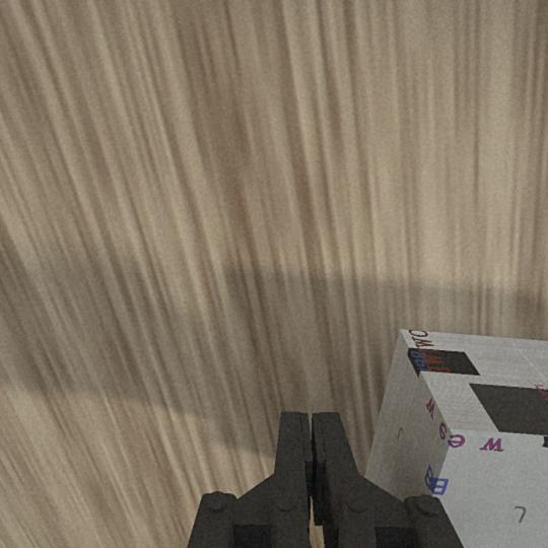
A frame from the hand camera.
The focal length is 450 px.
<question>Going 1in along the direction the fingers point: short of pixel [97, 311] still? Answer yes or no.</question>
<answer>No</answer>
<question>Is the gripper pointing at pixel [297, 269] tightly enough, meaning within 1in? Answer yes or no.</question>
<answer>No</answer>
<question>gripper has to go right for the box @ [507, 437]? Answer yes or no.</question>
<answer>Yes</answer>
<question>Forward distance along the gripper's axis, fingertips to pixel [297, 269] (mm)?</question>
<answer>Approx. 13mm</answer>
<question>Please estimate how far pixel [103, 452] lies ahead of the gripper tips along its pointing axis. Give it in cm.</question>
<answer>Approx. 1.4cm</answer>
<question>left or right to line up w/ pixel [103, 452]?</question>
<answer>Left</answer>
